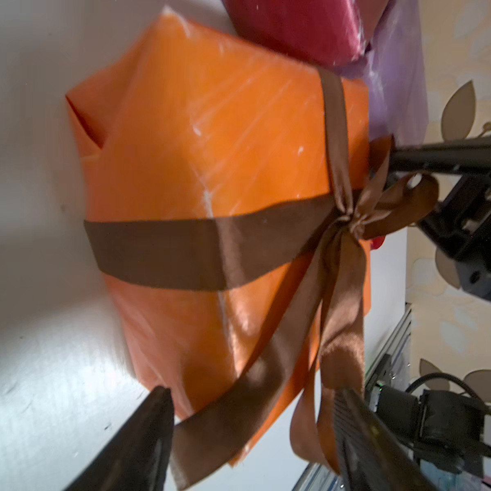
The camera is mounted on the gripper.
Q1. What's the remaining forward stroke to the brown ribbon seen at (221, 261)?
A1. 0.8 centimeters

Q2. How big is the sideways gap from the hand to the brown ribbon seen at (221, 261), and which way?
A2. left 1.0 centimeters

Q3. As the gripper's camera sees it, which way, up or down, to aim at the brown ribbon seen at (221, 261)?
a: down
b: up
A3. b

